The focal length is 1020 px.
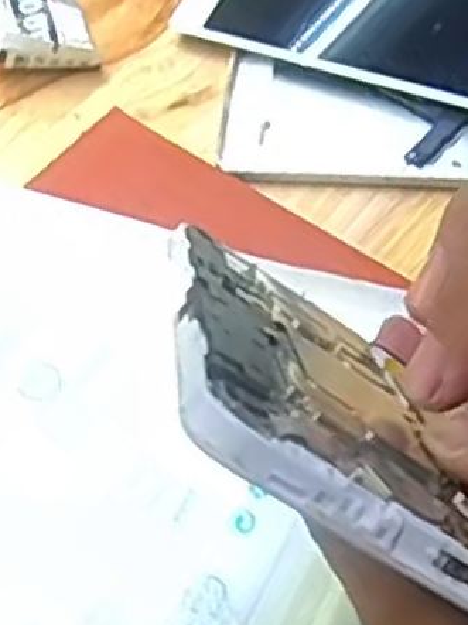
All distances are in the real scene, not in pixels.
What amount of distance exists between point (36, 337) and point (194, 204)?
3.22 inches

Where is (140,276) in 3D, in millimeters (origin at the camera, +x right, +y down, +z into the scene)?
(-34, -13, 374)

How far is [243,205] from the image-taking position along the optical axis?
39.6 cm

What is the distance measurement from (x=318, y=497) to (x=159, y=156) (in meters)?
0.30

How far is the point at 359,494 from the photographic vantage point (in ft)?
0.44

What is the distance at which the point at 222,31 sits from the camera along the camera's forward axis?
0.45m

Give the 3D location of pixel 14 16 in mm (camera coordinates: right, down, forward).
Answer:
(-100, -135, 456)

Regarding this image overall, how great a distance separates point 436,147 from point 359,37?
6.4 cm

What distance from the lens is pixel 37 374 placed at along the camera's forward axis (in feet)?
1.16

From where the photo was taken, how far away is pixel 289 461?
0.424 feet

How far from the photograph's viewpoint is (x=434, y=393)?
18.6cm

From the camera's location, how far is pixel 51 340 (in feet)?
1.19

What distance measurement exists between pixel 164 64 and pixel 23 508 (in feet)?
0.72

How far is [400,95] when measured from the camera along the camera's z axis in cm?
43.1

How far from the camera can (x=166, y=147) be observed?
0.42 m

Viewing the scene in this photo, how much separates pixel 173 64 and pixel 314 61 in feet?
0.21

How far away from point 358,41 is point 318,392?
0.31 metres

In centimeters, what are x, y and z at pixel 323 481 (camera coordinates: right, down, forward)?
(1.1, 2.1, 13.0)
